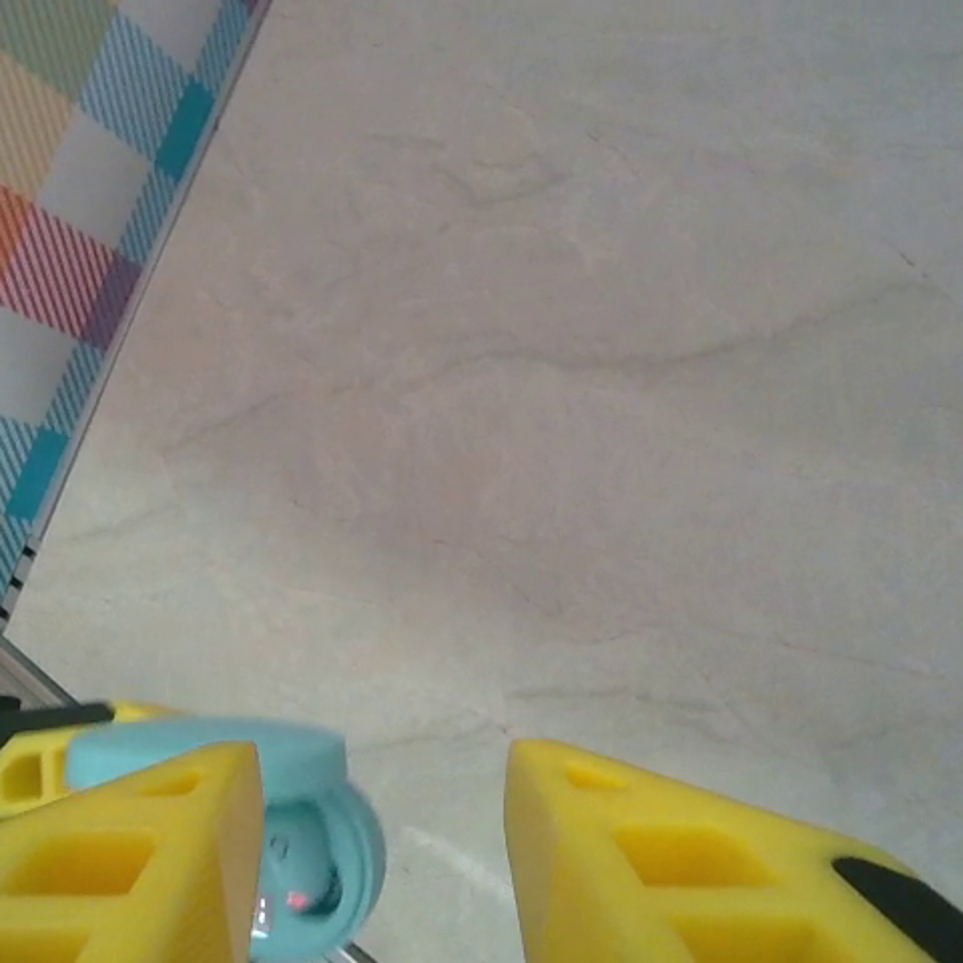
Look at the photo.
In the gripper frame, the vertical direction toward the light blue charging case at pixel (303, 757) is down.
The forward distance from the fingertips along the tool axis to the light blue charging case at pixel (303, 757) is 4 centimeters.
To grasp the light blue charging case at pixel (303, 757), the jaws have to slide left.
